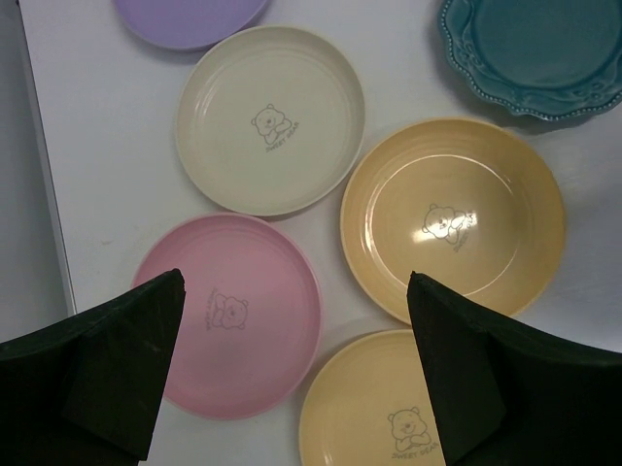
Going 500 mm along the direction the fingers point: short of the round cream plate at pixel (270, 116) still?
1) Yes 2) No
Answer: 2
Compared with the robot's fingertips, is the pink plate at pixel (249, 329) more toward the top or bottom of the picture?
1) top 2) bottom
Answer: 2
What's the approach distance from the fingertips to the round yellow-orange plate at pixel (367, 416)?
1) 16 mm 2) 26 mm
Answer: 1
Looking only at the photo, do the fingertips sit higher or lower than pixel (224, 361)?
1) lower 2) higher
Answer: 2
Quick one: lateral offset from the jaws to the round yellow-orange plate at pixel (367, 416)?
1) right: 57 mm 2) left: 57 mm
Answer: 1
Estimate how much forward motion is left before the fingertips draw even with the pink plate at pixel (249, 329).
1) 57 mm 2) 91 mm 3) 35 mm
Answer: 2
